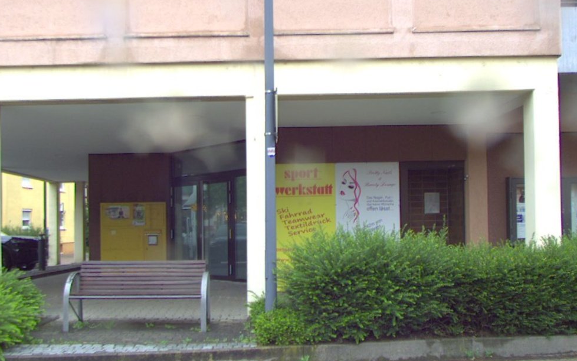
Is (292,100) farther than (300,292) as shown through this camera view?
Yes

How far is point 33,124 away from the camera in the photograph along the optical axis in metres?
10.3

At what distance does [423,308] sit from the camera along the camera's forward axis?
664cm

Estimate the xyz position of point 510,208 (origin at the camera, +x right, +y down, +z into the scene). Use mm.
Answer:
(4030, 512, 11095)

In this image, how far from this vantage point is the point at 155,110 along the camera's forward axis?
31.0 ft

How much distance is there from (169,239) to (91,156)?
271 cm

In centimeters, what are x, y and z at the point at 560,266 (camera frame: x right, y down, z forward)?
(316, 98, 708)

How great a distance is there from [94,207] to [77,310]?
5.60 metres

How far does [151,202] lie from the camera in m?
14.0

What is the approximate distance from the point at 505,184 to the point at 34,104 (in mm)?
8263

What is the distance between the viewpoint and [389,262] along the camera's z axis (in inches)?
260

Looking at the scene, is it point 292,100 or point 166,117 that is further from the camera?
point 166,117

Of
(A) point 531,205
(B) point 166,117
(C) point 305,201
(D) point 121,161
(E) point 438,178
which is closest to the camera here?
(A) point 531,205

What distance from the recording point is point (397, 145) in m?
11.0

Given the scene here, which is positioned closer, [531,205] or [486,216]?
[531,205]

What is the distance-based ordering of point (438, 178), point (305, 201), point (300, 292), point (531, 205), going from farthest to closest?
1. point (438, 178)
2. point (305, 201)
3. point (531, 205)
4. point (300, 292)

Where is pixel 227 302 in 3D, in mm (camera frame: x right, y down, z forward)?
(-994, 1907, 9336)

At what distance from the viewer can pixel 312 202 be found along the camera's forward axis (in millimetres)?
10986

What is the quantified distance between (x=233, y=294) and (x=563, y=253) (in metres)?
5.39

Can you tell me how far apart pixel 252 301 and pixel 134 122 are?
4.40 metres

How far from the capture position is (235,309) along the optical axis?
28.4 feet

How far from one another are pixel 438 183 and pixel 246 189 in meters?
5.27

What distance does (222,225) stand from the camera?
42.2 feet
